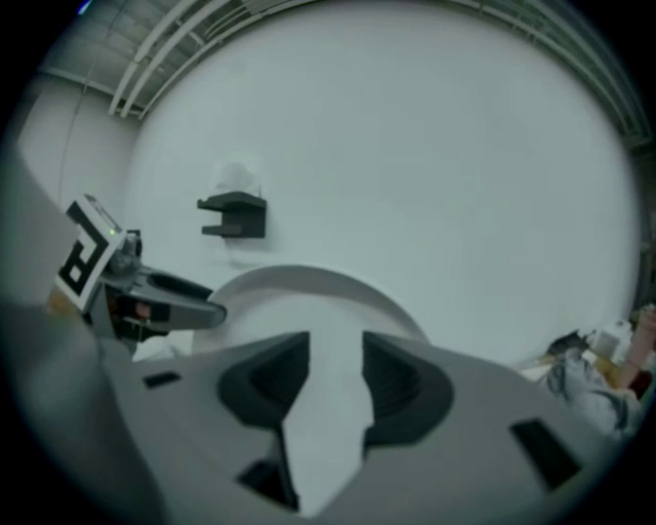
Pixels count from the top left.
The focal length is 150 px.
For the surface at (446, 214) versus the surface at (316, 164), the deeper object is the surface at (316, 164).
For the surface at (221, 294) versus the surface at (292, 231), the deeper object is the surface at (292, 231).
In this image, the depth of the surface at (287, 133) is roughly 33.8 cm.
